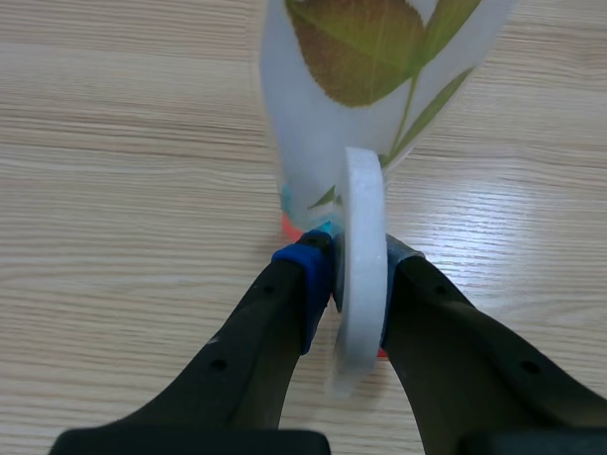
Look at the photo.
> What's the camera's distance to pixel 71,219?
0.215 m.
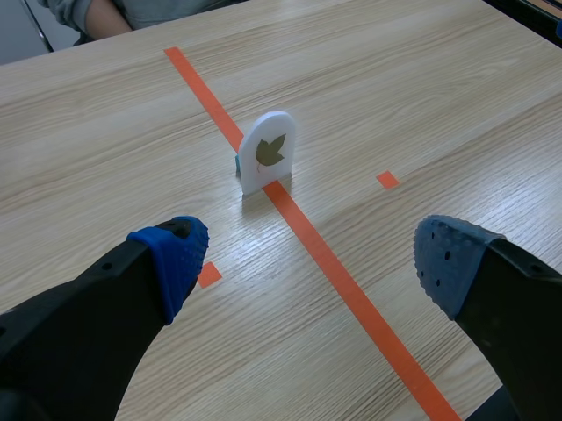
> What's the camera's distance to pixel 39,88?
0.420 m.
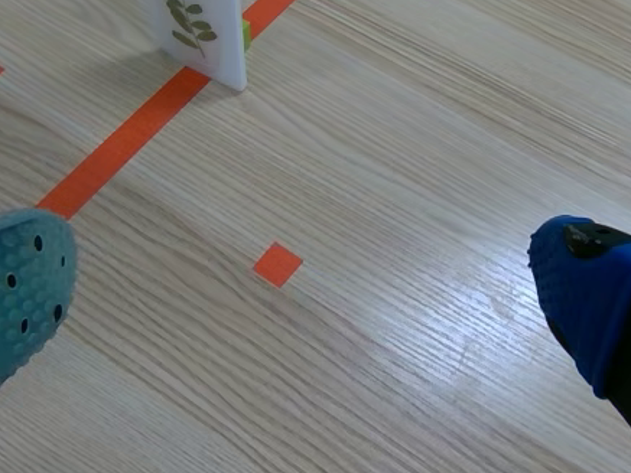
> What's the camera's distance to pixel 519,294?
0.313 m.
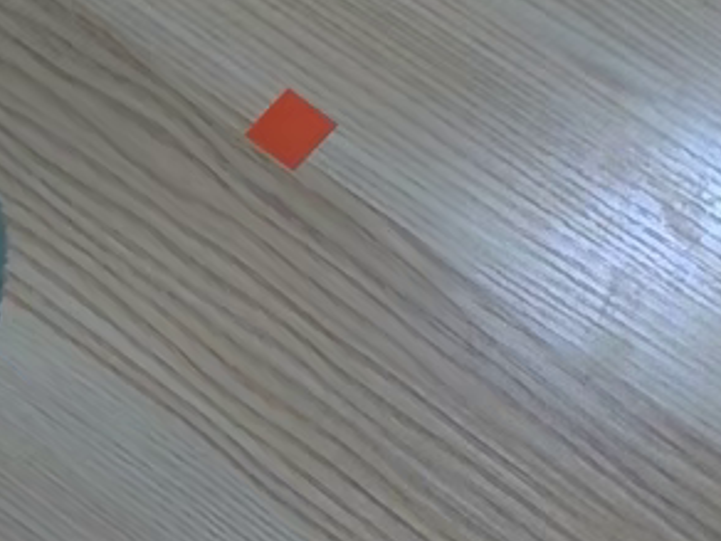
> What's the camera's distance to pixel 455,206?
0.296 m.
